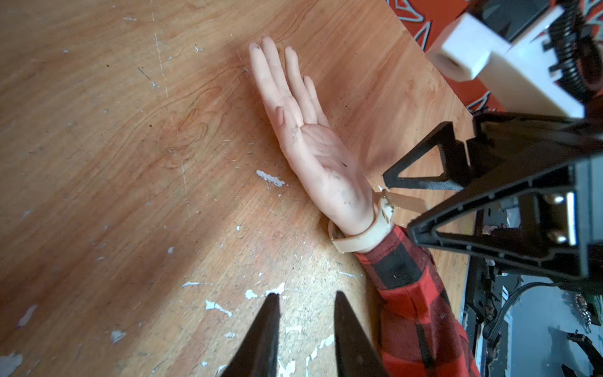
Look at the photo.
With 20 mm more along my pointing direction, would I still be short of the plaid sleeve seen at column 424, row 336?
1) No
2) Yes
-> 2
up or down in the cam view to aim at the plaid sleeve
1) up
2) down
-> 2
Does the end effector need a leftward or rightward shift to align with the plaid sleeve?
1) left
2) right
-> 2
